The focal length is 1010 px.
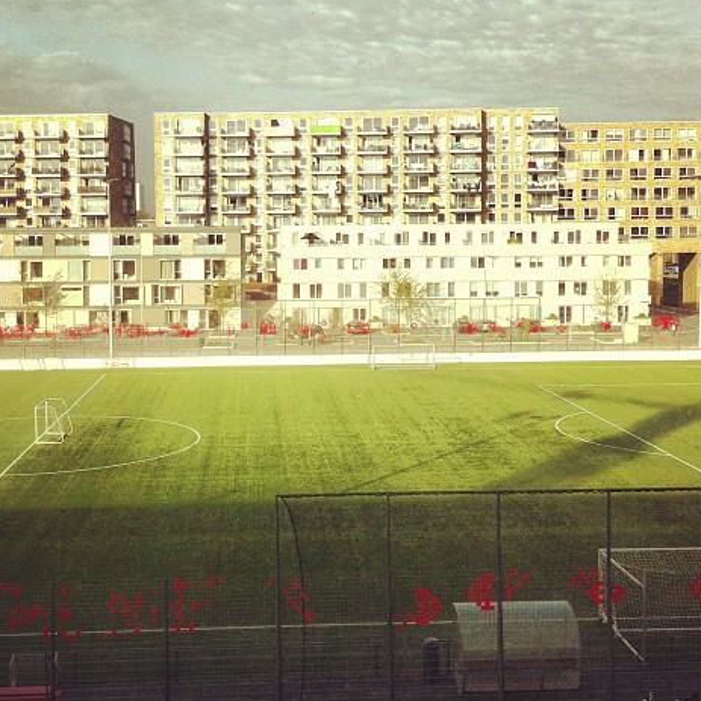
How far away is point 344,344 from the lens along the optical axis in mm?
60924

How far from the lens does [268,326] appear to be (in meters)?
68.2

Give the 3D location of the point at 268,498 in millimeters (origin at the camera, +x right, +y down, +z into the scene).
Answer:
(-1985, 3595, 24541)

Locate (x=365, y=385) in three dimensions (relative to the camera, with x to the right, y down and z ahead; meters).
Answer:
(0.66, 1.52, 44.39)

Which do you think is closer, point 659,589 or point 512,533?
point 659,589

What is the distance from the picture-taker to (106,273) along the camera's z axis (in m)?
74.5

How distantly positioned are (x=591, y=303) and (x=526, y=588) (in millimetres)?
61820

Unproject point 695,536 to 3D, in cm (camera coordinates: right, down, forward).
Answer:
(698, 376, 2069)

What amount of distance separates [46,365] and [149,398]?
1255cm

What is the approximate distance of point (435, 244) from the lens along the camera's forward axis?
77307mm

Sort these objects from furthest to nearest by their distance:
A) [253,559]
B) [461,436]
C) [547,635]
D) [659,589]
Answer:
1. [461,436]
2. [253,559]
3. [659,589]
4. [547,635]

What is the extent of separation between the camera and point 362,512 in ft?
74.9

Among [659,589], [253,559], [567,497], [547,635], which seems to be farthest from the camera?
[567,497]

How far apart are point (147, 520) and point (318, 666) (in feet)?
30.4

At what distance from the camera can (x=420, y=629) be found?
15.4m

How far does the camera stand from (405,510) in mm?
22881

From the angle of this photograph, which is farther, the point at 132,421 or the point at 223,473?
the point at 132,421

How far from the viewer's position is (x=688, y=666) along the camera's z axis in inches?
574

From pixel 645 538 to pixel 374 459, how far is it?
10040 millimetres

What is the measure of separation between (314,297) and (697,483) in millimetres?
52308

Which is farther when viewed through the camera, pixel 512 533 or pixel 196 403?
pixel 196 403

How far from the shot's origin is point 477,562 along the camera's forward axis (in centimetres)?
1913

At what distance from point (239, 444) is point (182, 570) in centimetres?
1252
